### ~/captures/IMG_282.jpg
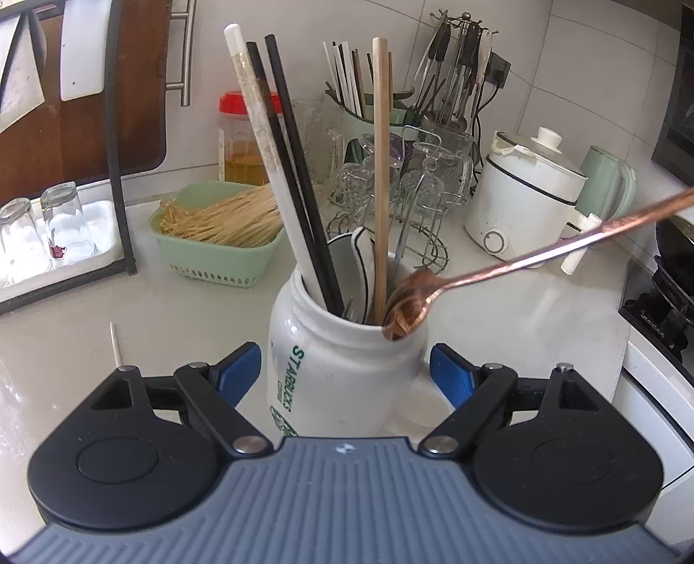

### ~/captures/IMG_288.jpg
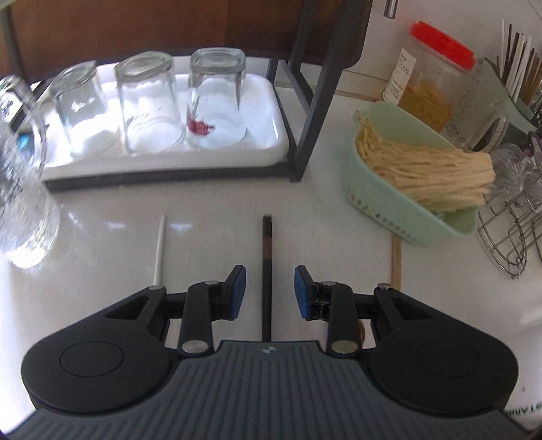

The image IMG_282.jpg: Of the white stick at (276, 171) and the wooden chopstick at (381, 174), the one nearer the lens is the white stick.
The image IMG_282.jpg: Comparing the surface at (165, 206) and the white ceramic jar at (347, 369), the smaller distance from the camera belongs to the white ceramic jar at (347, 369).
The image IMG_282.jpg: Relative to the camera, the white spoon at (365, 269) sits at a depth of 0.166 m.
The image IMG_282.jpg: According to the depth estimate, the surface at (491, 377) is 0.091 m from the camera.
